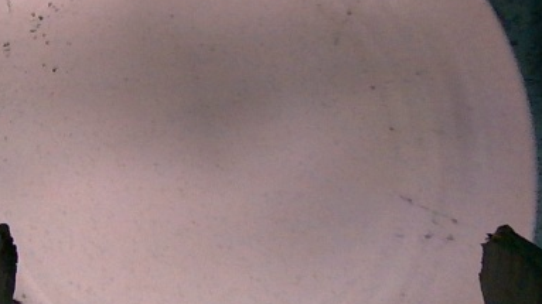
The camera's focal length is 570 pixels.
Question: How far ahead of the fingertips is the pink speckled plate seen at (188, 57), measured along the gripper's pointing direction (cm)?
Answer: 12.1cm.

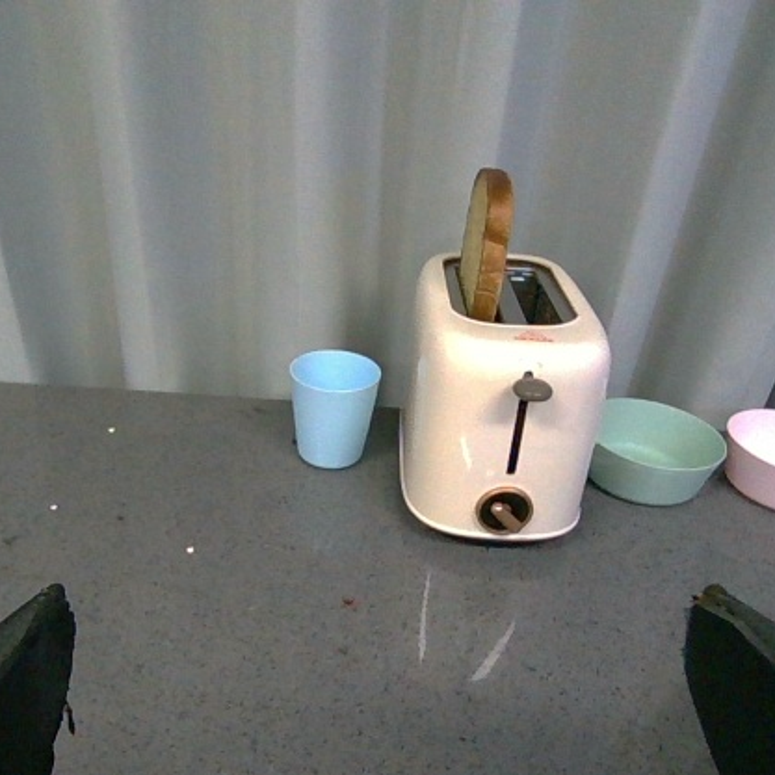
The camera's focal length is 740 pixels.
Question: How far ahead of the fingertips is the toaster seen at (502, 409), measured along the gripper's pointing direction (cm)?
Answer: 36.7cm.

